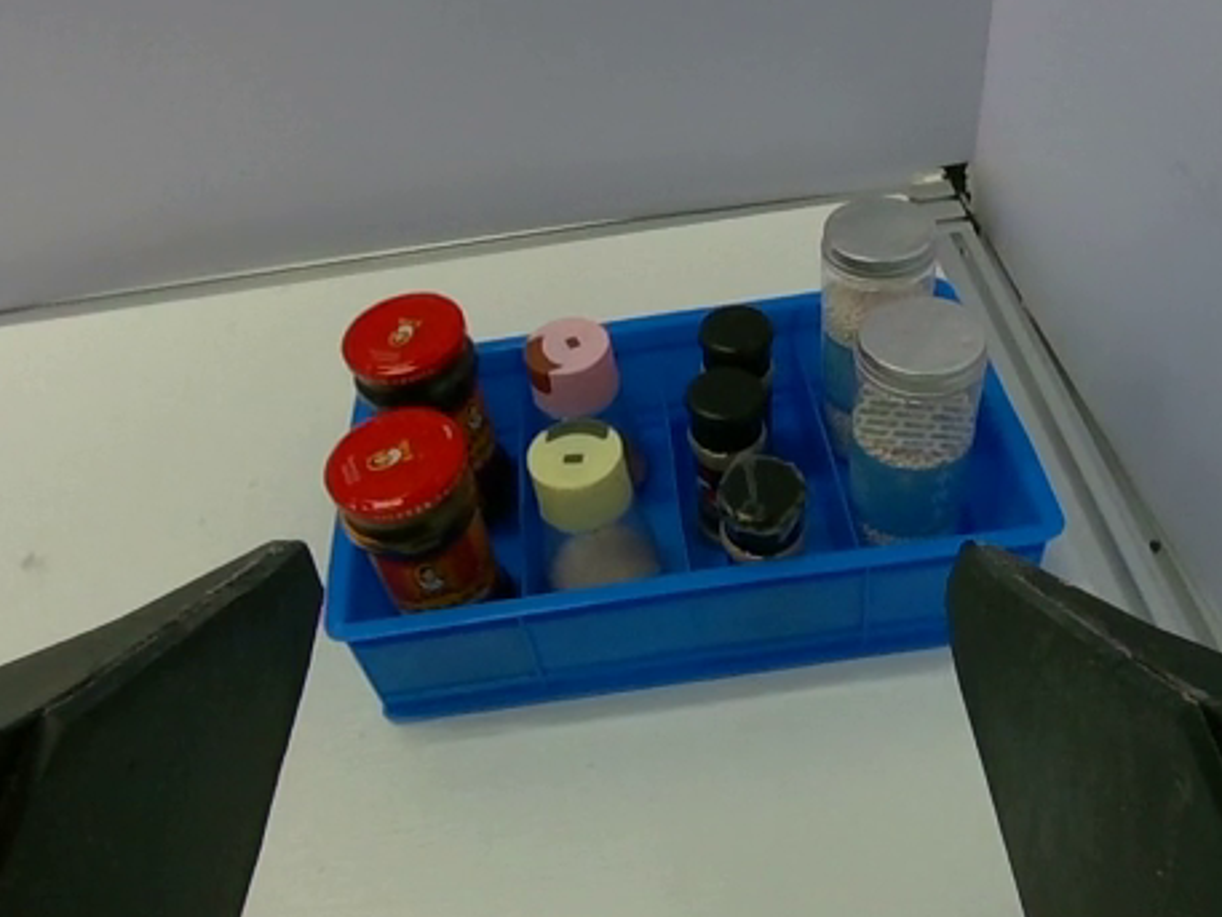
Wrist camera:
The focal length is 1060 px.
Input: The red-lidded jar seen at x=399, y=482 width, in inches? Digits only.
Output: 2.4
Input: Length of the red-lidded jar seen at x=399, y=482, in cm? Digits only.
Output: 9.5
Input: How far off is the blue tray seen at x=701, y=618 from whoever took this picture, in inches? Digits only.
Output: 19.4
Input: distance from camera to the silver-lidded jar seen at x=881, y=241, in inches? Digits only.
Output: 20.5
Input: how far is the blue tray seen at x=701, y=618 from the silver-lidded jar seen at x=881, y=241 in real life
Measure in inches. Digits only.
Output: 8.0
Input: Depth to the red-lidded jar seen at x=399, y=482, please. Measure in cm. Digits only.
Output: 46.5
